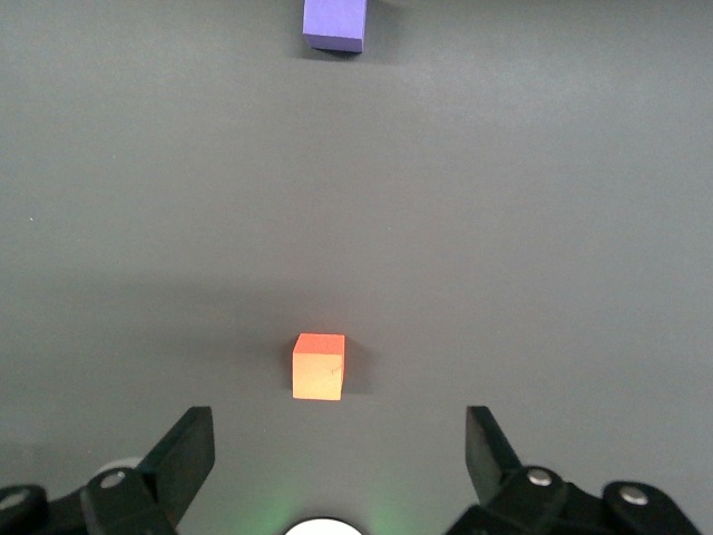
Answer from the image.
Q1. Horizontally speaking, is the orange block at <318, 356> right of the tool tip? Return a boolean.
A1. false

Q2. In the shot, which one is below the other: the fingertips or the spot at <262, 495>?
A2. the spot at <262, 495>

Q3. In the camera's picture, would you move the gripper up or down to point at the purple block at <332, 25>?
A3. up

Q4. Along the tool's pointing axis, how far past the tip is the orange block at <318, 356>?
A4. 13.9 inches

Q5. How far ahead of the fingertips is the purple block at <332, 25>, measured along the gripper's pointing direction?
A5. 12.0 inches

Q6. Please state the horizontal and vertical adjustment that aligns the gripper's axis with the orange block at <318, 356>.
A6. left: 1.4 inches; down: 3.4 inches

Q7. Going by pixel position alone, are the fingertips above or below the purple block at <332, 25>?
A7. below

